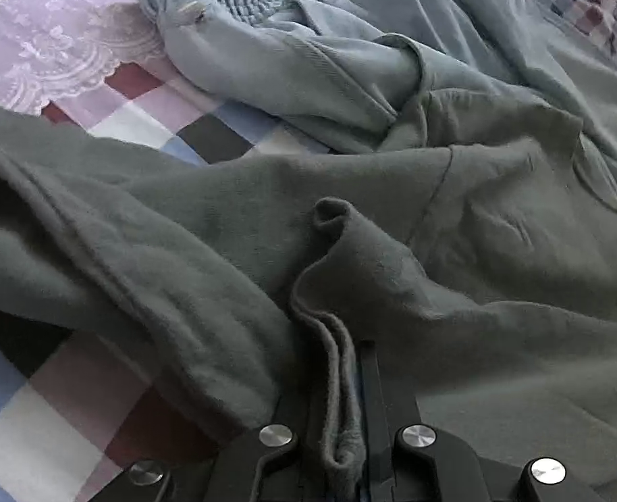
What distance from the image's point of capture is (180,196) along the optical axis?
0.12 m

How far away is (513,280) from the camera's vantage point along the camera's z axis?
18.0 cm

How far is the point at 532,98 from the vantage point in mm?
253

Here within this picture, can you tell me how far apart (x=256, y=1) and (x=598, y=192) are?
0.27 m

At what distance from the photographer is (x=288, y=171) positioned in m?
0.13

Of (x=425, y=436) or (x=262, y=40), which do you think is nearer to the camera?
(x=425, y=436)

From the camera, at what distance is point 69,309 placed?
0.288ft

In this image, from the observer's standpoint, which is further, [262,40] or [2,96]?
[262,40]

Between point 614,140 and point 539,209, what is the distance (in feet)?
0.86

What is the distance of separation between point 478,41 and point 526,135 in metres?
0.12

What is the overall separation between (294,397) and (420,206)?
9.1 centimetres

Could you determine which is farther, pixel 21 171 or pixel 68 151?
pixel 68 151

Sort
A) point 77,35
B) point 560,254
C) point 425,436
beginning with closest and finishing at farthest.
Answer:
point 425,436, point 77,35, point 560,254

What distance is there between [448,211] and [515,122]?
0.11m

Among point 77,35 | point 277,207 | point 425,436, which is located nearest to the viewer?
point 425,436

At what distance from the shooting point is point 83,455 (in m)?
0.07

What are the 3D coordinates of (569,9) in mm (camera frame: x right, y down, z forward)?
(331, -315, 391)

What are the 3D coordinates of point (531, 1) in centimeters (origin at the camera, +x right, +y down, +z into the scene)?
(25.5, -29.5, 37.0)

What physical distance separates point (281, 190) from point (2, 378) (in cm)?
9.6

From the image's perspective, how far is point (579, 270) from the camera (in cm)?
19.7

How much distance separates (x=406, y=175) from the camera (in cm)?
15.1

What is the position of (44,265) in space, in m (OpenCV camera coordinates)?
(-0.064, 0.004, 0.086)

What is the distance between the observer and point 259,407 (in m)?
0.10
